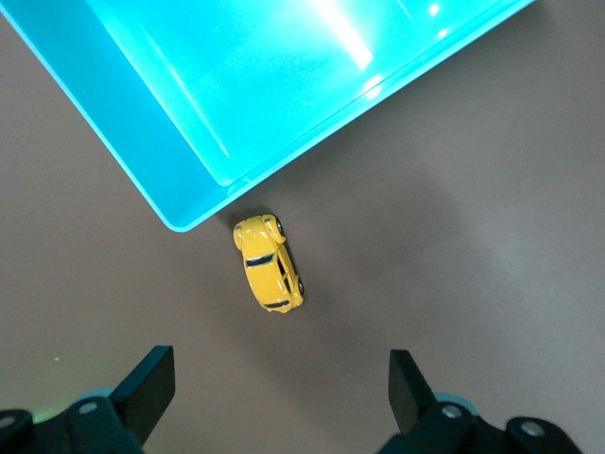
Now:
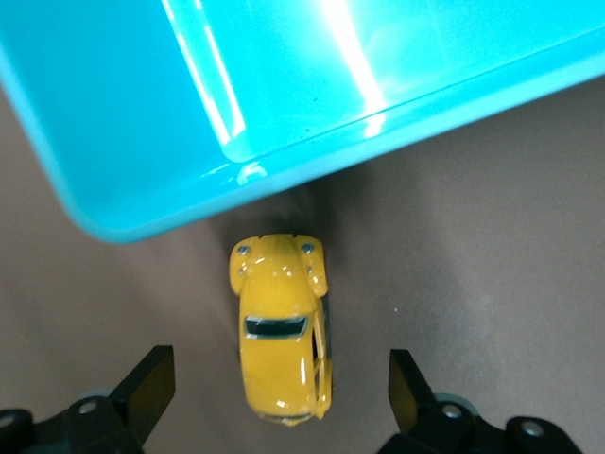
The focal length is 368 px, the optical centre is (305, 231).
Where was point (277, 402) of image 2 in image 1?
[269, 297]
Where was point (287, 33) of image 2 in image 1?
[233, 120]
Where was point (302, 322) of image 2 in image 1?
[271, 256]
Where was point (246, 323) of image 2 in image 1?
[246, 262]
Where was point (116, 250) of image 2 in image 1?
[178, 240]
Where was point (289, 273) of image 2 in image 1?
[261, 234]
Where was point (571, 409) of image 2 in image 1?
[426, 274]
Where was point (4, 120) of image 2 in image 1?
[113, 189]
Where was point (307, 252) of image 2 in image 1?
[267, 222]
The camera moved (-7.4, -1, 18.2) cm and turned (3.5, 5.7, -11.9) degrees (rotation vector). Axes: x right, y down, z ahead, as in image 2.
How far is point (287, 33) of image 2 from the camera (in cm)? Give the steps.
Same point in image 1: (233, 120)
Lens distortion: small
With the camera's turn undone = (233, 120) rotated by (-3.5, -5.7, 11.9) degrees = (219, 126)
Shift in y = 126 - 33 = 93 px
Pixels from centre = 126 - 231 = -105 px
Depth = (focal length × move down - pixels from centre × move ahead) / shift = (368 × (-1) - (-105) × 18.2) / 93 = (-368 - (-1911)) / 93 = 1543 / 93 = 16.6 cm
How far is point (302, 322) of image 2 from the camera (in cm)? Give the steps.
Same point in image 1: (271, 256)
Lens distortion: small
With the camera's turn undone = (271, 256) rotated by (-3.5, -5.7, 11.9) degrees = (227, 268)
Shift in x = 227 - 302 = -75 px
Pixels from centre = 227 - 305 = -78 px
Depth = (focal length × move right - pixels from centre × move ahead) / shift = (368 × (-7.4) - (-78) × 18.2) / (-75) = (-2723.2 - (-1419.6)) / (-75) = -1303.6 / (-75) = 17.4 cm
